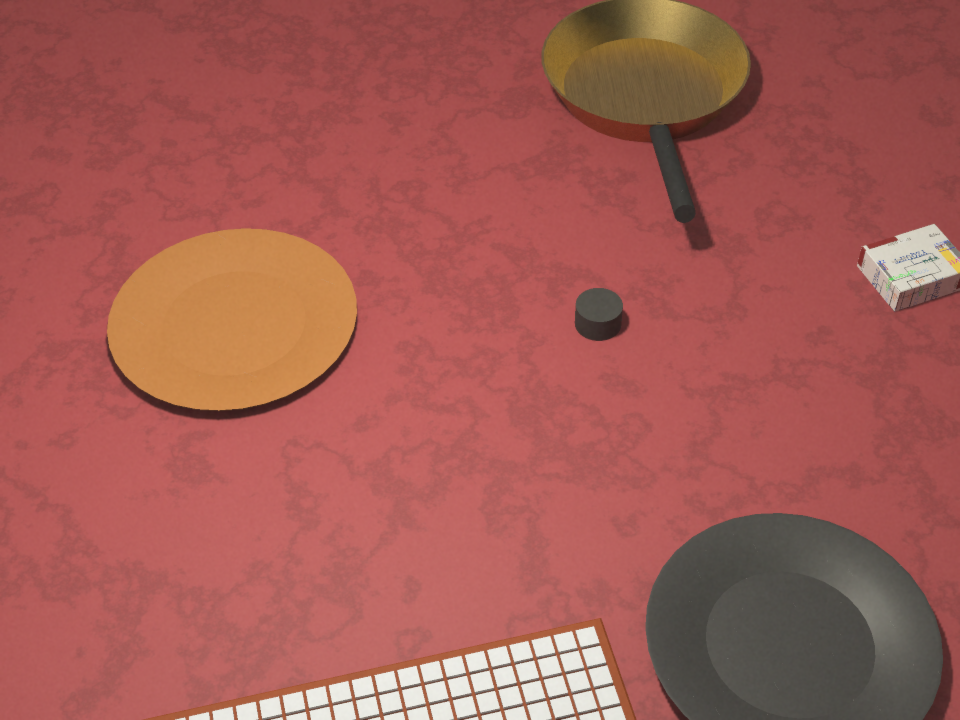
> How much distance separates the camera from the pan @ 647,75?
1.75 meters
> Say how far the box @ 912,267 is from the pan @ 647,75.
0.42 meters
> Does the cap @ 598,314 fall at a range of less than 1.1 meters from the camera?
No
